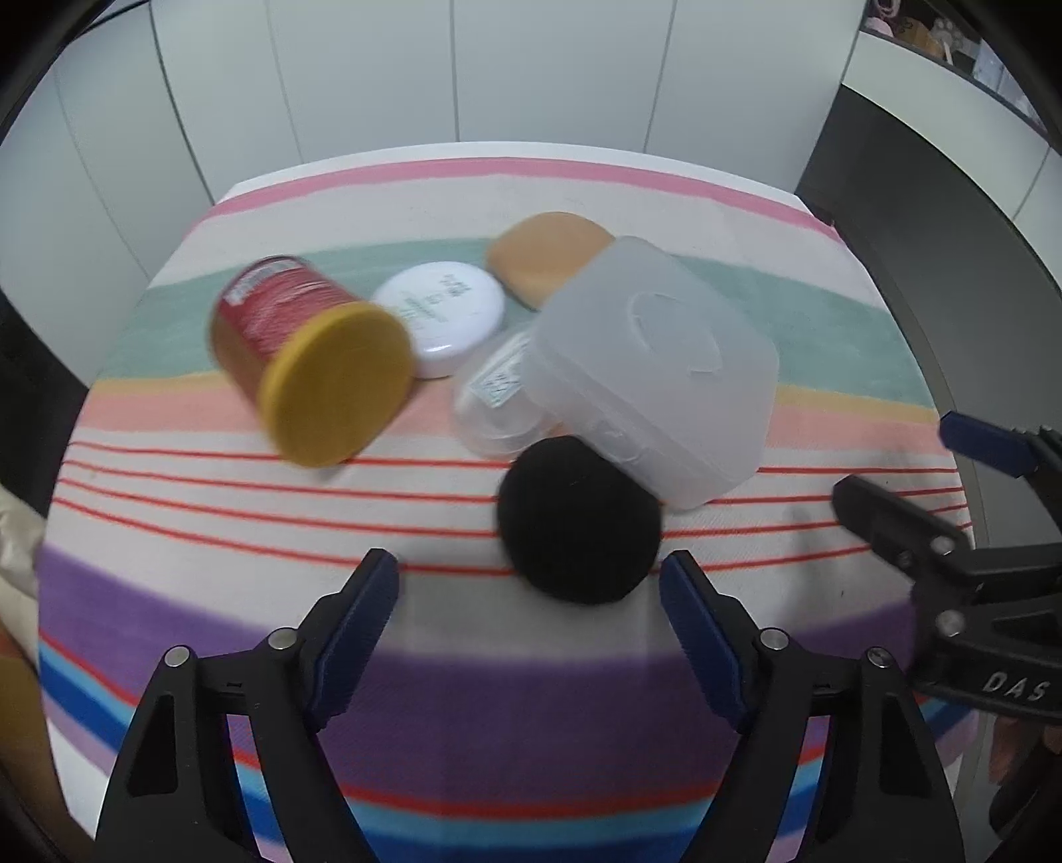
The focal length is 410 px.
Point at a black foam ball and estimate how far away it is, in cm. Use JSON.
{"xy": [577, 526], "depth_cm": 11.7}
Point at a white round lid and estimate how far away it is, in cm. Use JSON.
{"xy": [451, 304], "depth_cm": 15.1}
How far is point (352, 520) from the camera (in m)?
0.13
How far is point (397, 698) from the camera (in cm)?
10.4
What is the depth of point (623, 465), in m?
0.12
